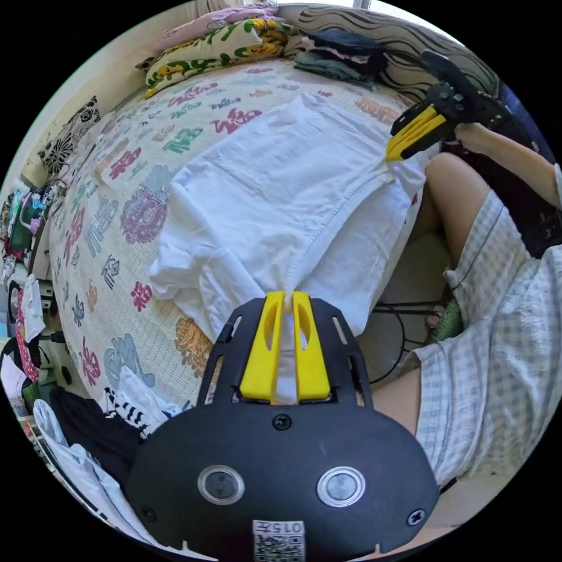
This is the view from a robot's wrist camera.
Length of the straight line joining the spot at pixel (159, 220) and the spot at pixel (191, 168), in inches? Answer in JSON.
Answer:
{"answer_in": 4.6}
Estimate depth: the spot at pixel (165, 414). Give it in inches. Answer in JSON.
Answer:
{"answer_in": 7.1}
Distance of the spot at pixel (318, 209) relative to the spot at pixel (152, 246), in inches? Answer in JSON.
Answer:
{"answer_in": 11.5}
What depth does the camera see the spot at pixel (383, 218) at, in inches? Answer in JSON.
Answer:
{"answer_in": 9.7}
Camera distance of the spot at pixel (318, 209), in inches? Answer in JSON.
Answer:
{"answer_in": 9.6}
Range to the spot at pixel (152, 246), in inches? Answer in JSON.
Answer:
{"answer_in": 9.9}
